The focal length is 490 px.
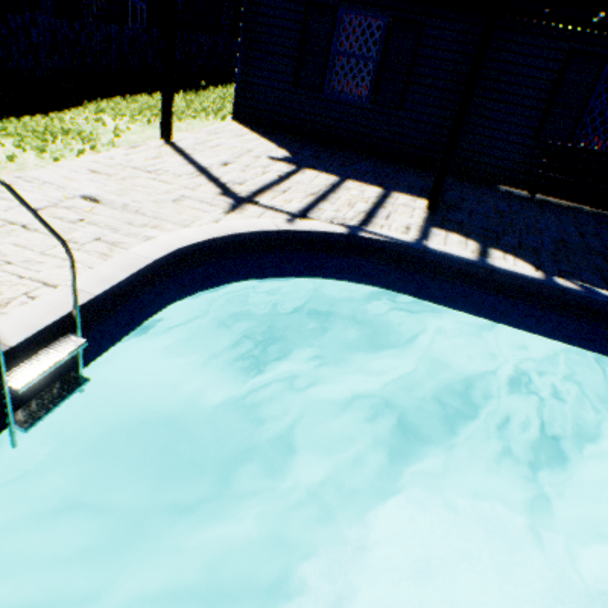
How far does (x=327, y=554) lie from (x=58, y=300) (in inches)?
145

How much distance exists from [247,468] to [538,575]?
11.3 ft

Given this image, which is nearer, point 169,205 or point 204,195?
point 169,205

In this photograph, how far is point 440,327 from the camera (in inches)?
258

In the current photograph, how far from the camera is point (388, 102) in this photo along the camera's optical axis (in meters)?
10.2

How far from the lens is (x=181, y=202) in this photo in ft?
20.1

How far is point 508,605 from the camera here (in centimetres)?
496

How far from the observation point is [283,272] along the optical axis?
20.6 feet

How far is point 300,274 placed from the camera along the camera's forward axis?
6370 mm

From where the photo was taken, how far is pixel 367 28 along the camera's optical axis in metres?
10.1

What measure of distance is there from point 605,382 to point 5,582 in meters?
6.79

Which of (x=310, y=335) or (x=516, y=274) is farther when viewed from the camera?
(x=310, y=335)

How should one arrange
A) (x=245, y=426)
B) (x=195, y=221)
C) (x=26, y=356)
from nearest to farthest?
(x=26, y=356), (x=195, y=221), (x=245, y=426)

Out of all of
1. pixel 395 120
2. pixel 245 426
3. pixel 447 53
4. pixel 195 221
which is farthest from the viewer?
pixel 395 120

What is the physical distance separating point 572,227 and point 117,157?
295 inches

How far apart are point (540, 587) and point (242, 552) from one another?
320cm

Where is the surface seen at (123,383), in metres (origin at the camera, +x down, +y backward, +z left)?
(0.81, -4.85, 1.83)

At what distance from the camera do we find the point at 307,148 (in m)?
10.2

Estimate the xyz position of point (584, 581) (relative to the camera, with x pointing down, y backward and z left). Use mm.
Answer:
(3051, -5385, -3068)

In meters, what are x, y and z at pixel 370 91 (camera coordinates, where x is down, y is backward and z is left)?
(-4.40, -10.26, -1.35)

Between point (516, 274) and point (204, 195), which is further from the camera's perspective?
point (204, 195)

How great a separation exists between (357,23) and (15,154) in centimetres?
714

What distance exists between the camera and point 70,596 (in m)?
4.23
